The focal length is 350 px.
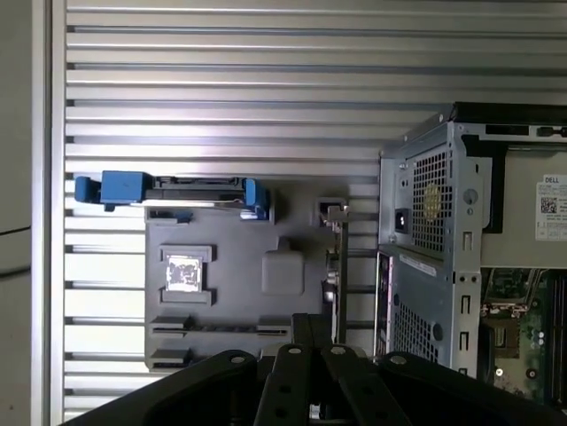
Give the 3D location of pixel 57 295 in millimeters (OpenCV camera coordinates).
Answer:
(-250, 86, 381)

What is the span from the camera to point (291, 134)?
0.378m

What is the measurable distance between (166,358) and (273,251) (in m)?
0.199

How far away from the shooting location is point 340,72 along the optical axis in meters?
0.376

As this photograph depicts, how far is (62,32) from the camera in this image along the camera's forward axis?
377 millimetres

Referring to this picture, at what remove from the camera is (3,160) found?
3.926 feet

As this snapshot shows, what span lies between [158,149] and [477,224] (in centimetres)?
31.5

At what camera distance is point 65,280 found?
38.3cm

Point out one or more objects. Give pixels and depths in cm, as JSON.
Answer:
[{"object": "ram", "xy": [222, 327], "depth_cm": 37.1}]

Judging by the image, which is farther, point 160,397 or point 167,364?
point 167,364

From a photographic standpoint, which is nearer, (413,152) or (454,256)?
(454,256)

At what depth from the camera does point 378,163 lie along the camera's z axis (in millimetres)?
378

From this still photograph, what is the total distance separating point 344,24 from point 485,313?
342 millimetres

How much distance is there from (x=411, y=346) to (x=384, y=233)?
12.9cm

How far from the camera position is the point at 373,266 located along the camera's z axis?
0.381 meters

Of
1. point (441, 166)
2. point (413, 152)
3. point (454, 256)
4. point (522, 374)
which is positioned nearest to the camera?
point (454, 256)

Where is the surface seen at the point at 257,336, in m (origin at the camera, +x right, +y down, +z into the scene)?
(-0.028, 0.125, 0.365)

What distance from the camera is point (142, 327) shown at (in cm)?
38.1
